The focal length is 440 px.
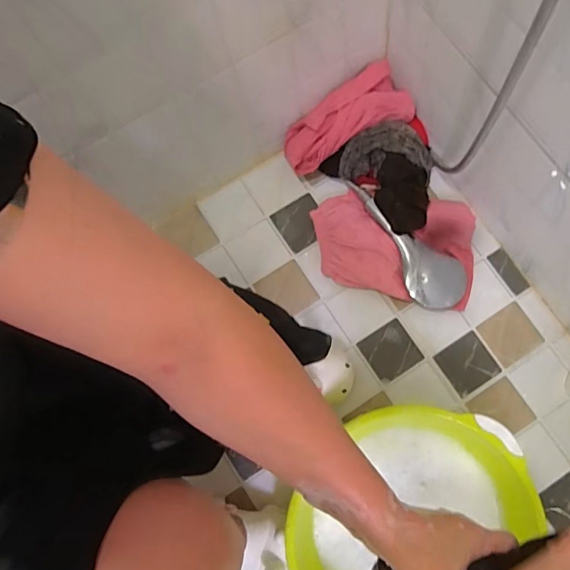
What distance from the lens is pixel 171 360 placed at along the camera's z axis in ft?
0.930

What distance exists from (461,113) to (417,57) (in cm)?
12.8

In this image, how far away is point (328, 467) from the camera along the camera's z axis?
29.5 centimetres

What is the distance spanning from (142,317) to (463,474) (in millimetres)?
608

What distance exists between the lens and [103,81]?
2.115 ft

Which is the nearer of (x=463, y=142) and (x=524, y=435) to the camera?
(x=524, y=435)

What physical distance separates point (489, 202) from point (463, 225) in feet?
0.195

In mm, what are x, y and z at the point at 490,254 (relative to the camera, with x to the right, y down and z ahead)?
(396, -55, 811)

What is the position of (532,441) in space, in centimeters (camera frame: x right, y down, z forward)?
(44.3, 27.8, 70.0)

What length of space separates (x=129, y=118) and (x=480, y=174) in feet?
1.844

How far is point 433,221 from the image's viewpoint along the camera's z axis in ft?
2.760

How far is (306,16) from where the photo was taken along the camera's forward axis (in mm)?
730

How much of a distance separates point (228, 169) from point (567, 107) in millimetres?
565

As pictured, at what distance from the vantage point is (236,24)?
0.685 m

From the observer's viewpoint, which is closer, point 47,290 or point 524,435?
point 47,290

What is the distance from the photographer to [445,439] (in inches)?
26.63

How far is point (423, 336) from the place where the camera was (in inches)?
31.27

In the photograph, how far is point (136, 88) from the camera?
66.6cm

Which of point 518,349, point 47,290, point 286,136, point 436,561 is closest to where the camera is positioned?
point 47,290

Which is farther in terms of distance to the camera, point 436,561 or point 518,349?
point 518,349

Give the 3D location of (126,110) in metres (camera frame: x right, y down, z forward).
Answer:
(-0.203, -0.227, 0.677)

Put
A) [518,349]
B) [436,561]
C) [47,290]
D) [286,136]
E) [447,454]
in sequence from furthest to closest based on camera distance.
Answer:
[286,136] > [518,349] > [447,454] > [436,561] > [47,290]

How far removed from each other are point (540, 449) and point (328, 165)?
2.175ft
